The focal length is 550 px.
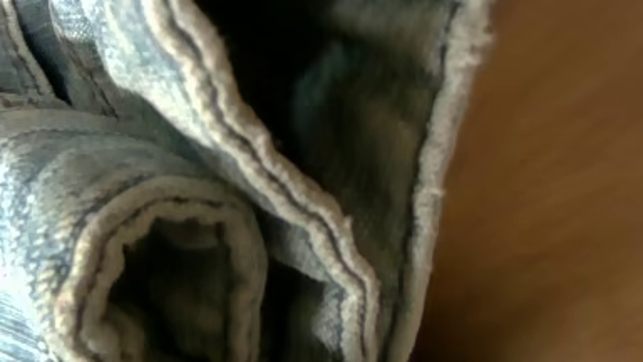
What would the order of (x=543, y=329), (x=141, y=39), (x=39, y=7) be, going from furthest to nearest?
(x=39, y=7) > (x=543, y=329) > (x=141, y=39)

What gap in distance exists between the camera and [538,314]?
9.9cm

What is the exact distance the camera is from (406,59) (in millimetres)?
88

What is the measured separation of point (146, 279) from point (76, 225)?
0.017 m

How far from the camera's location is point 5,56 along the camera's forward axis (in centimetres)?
12.6

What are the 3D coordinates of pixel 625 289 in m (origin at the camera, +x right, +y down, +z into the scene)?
(0.050, 0.018, 0.091)

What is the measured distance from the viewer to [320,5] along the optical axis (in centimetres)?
9.6

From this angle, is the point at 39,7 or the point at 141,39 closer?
the point at 141,39

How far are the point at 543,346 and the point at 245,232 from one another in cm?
5.9

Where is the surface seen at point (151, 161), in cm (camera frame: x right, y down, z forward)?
(-2.6, -0.3, 8.1)

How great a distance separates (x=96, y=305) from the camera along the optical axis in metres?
0.071

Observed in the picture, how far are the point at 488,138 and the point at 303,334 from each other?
0.049m

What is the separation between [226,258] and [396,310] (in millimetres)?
29

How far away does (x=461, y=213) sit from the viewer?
4.17 inches

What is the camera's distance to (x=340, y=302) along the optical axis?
0.083m

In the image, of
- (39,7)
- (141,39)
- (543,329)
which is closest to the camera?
(141,39)

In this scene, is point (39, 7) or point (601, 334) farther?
point (39, 7)

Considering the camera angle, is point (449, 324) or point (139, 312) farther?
point (449, 324)

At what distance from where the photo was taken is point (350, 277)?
0.266 ft

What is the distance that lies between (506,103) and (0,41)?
11.4 centimetres

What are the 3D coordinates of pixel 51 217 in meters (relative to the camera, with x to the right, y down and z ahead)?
(-0.038, 0.005, 0.074)

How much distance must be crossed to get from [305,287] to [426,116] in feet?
0.109

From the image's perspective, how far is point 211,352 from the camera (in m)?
0.083
